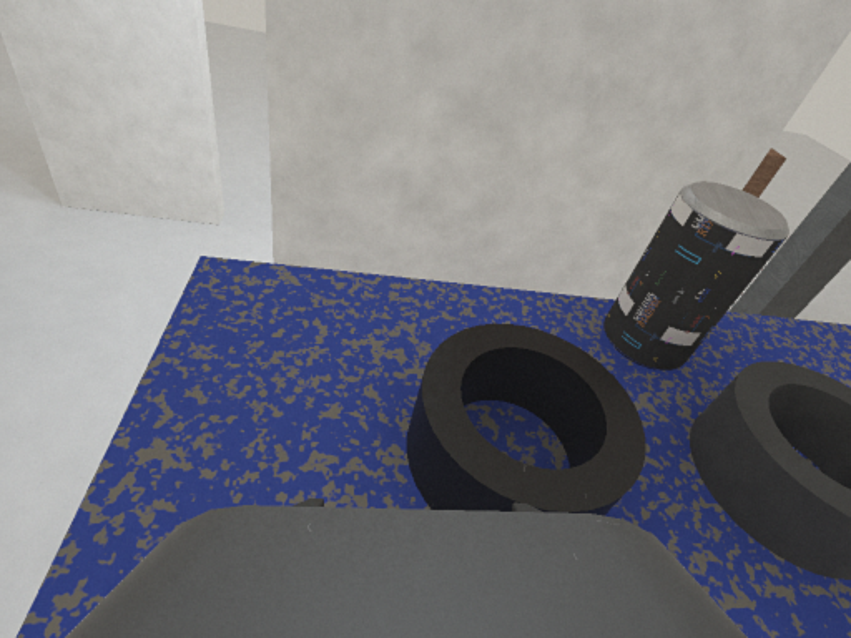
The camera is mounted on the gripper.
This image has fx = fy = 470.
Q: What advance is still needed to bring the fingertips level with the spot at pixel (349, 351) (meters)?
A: 0.180
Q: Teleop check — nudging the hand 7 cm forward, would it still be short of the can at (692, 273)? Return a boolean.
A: True
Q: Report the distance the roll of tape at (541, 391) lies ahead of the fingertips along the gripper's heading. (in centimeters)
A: 15.5
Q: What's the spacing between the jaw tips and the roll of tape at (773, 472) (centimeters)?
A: 21.5
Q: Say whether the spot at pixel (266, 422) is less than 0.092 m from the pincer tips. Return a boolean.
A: False
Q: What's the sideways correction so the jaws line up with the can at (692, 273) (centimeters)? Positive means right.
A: 16.9
